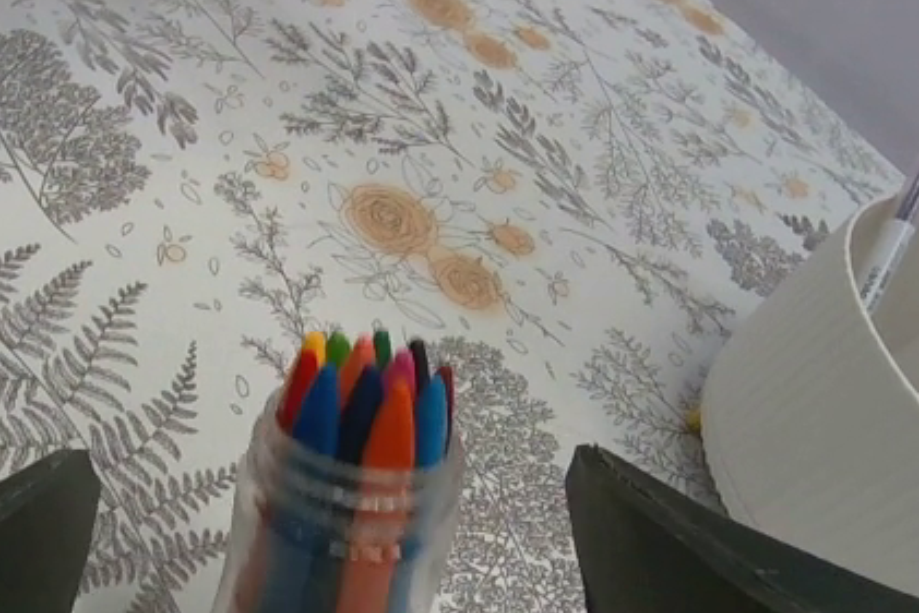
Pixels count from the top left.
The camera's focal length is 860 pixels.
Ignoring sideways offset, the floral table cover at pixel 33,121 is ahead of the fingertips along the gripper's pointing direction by 19.4cm.
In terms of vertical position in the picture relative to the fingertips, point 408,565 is further down.
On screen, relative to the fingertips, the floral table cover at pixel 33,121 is higher.
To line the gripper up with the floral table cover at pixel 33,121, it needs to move 11.4cm to the left.
